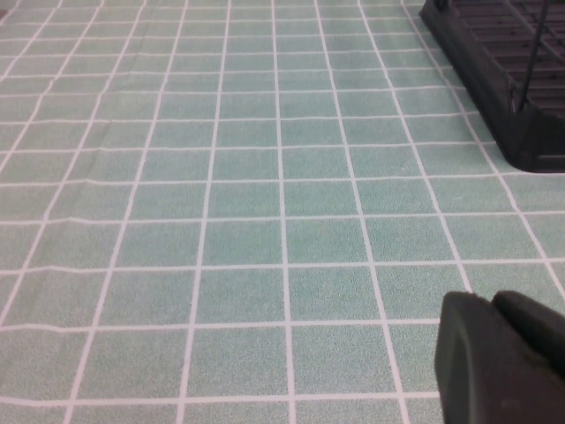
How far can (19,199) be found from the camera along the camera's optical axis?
0.363 m

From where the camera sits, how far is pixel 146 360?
0.257m

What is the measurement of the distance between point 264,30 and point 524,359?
54.1 centimetres

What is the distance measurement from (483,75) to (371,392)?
0.297 m

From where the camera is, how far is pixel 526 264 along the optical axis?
0.981ft

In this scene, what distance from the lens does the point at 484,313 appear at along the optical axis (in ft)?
0.330

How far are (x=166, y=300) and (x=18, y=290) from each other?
0.085m

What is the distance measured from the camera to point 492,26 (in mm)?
500

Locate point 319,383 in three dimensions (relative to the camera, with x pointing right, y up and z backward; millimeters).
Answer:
(19, -75, -244)

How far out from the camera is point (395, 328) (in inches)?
10.52

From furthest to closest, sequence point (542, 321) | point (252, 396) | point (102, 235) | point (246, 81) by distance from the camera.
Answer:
point (246, 81) > point (102, 235) > point (252, 396) > point (542, 321)

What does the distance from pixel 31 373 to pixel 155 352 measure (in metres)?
0.058

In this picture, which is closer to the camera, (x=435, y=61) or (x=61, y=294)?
(x=61, y=294)

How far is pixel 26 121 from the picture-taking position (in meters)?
0.445

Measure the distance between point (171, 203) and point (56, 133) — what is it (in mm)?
143

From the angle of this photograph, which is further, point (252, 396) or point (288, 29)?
point (288, 29)

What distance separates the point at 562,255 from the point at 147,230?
24.2 cm

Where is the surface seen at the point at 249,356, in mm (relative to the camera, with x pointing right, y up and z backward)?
(-13, -66, -256)

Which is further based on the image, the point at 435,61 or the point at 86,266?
the point at 435,61

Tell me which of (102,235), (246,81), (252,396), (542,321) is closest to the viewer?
(542,321)

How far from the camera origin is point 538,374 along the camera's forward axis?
79 millimetres

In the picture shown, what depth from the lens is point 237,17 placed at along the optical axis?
0.607 meters

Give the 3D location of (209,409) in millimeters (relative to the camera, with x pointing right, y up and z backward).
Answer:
(-29, -84, -236)
